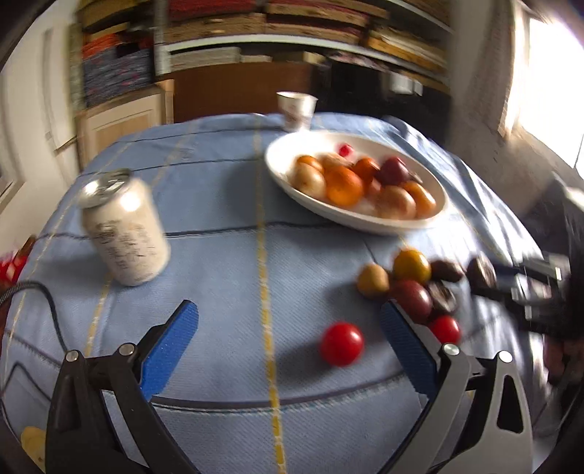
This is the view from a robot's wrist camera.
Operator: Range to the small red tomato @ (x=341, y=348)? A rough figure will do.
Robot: 12 cm.
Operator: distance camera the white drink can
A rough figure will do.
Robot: 13 cm.
